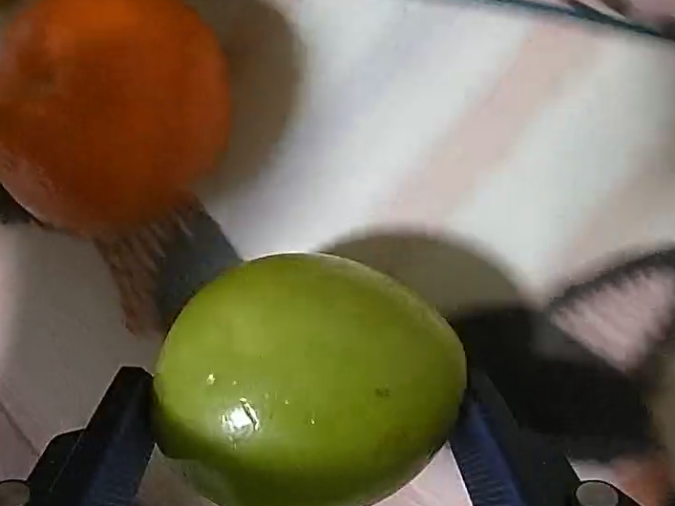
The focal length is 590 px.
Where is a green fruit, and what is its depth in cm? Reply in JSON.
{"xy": [306, 382], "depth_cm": 8.9}
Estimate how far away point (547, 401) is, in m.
0.119
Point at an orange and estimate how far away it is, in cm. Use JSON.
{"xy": [105, 111], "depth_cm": 11.4}
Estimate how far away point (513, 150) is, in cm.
12.4
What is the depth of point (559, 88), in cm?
12.0
